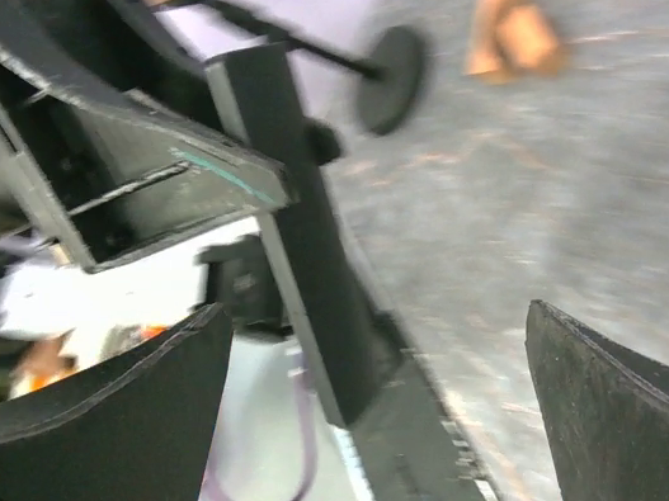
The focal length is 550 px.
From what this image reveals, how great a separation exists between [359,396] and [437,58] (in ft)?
1.263

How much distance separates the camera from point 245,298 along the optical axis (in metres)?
0.455

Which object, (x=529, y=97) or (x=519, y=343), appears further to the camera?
(x=529, y=97)

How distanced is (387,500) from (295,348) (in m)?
0.222

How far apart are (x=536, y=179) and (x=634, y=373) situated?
1.046 feet

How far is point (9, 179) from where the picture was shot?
205 mm

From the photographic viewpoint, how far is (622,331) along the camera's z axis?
1.018 ft

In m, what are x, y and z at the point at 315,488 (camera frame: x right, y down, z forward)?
(-0.017, 0.236, 0.544)

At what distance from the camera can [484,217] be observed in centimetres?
42.2

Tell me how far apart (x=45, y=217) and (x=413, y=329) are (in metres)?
0.325

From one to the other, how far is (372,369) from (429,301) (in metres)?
0.243

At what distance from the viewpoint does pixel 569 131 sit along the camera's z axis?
0.368 metres

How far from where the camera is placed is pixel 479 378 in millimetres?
397

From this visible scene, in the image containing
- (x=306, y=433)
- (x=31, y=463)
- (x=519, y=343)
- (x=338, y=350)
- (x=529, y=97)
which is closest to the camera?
(x=31, y=463)

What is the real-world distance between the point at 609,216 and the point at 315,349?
0.738ft

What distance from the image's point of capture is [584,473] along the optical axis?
4.06 inches

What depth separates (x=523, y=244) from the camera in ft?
1.263

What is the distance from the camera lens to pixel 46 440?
0.071 meters

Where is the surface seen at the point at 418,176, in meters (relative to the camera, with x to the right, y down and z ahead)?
(0.078, -0.068, 0.502)

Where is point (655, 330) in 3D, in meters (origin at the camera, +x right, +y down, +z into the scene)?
(0.182, 0.045, 0.294)

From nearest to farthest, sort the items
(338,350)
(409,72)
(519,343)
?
(338,350), (519,343), (409,72)

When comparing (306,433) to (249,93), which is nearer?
(249,93)
